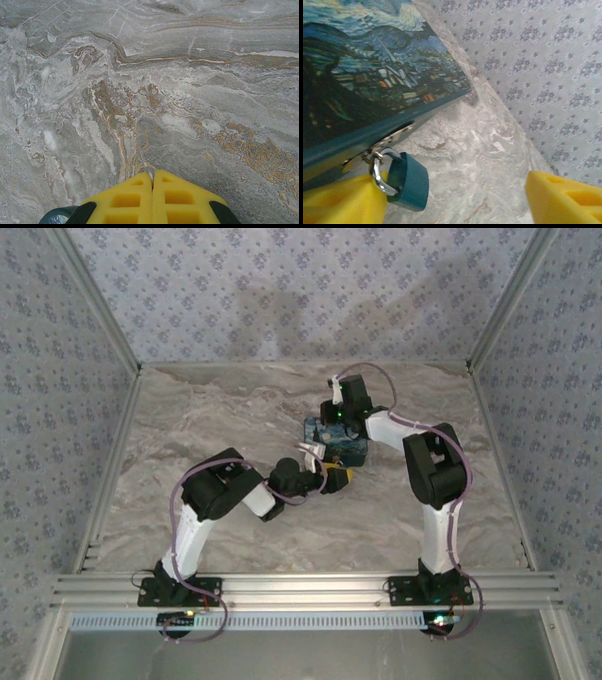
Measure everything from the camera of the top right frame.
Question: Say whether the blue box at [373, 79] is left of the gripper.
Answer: yep

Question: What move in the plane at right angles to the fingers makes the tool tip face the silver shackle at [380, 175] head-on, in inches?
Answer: left: 1.2 in, up: 0.6 in

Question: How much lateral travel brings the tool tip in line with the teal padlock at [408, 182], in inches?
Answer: left: 0.9 in

